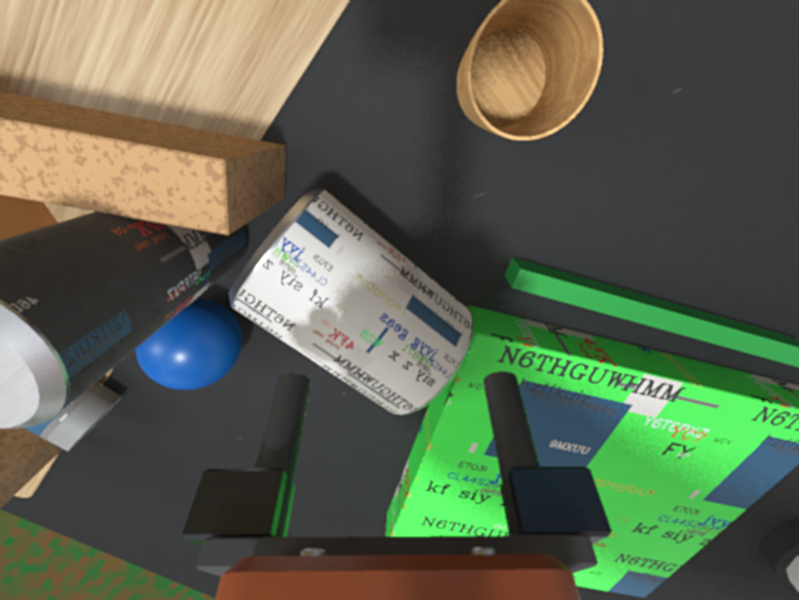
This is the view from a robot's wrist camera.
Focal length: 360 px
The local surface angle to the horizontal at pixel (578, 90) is 89 deg.
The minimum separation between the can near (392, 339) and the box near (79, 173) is 1.2 cm.
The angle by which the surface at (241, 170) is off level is 90 deg.
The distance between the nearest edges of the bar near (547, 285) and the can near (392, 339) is 2.9 cm.
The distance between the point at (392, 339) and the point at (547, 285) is 10.2 cm.
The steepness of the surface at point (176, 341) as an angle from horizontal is 38 deg.
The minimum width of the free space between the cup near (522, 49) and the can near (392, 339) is 6.8 cm.
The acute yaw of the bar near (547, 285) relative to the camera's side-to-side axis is 16 deg.
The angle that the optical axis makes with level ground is 63 deg.
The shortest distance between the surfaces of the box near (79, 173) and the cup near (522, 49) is 9.2 cm.
